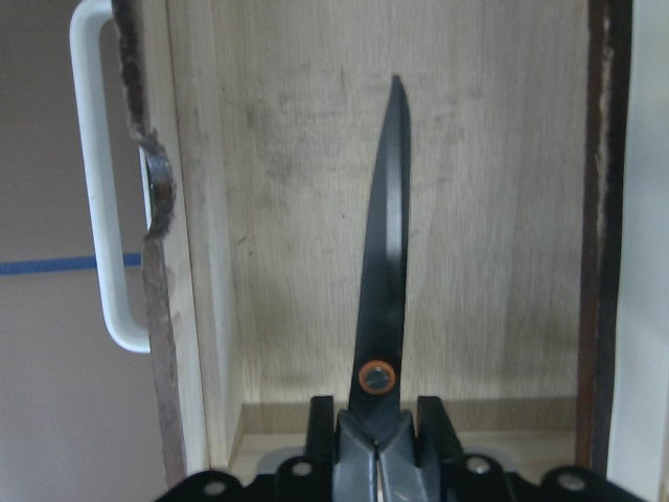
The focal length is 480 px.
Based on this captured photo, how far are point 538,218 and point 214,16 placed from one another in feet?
0.65

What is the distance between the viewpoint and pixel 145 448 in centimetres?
41.1

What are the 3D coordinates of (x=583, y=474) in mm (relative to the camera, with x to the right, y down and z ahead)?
(54, 49, 105)

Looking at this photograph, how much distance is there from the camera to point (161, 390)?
0.21 metres

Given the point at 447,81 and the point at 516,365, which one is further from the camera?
the point at 516,365

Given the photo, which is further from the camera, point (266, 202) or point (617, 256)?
point (266, 202)

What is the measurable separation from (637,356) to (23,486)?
47.5 cm

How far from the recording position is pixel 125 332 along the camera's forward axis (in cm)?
24.0

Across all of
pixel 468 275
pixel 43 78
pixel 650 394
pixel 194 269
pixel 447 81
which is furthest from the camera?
pixel 43 78

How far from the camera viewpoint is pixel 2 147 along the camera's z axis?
0.35 metres

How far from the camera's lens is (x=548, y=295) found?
0.27 m

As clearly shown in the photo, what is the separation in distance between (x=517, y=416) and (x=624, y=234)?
149 millimetres

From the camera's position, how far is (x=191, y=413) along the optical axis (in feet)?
0.74

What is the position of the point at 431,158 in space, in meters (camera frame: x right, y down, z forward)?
(0.048, -0.048, 0.254)

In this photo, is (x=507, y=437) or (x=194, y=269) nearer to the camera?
(x=194, y=269)

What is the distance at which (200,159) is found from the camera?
224 mm

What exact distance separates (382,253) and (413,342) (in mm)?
149

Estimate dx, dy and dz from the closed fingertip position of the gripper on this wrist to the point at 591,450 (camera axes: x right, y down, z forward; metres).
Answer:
(0.091, 0.023, 0.036)

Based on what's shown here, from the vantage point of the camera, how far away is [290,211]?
10.32 inches

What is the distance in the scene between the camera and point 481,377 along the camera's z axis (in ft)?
0.92

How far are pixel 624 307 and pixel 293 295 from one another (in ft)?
0.53

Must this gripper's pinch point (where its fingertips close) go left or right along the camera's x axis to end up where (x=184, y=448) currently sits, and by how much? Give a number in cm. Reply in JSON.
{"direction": "left", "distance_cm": 8.2}

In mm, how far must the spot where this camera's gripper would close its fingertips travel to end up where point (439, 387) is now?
131

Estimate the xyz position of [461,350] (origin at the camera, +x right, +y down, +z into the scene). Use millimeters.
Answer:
(70, 57, 276)

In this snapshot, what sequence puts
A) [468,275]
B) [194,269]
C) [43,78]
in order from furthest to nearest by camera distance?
1. [43,78]
2. [468,275]
3. [194,269]

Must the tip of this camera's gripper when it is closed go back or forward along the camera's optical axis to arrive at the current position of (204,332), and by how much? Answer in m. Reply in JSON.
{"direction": "forward", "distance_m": 0.076}

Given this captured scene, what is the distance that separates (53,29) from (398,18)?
25.5 cm
